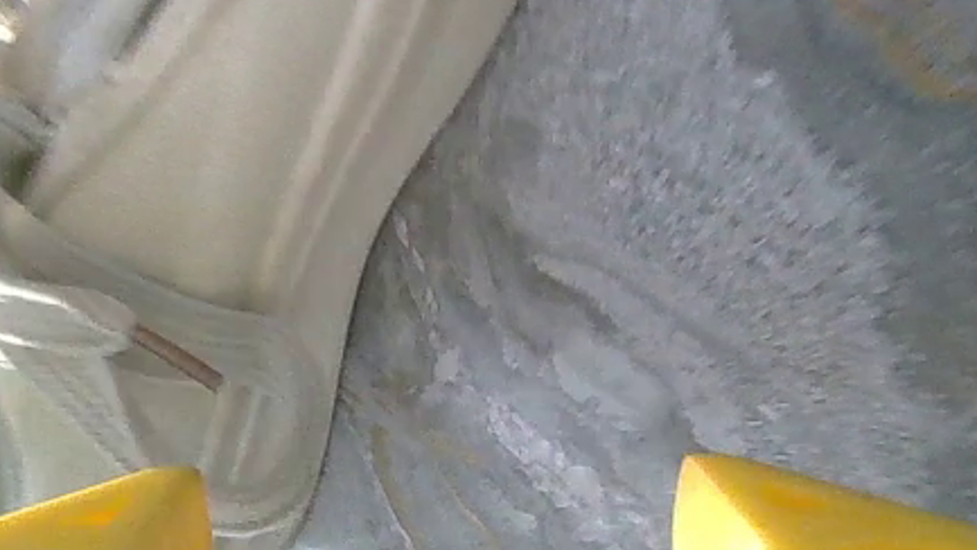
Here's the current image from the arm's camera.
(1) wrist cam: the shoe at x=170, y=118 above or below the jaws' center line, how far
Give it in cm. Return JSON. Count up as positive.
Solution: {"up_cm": 1.5}
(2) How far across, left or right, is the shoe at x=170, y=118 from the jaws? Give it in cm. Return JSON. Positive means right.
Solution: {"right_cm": -4.6}
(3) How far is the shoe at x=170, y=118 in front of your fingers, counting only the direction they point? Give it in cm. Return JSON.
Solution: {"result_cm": 7.1}
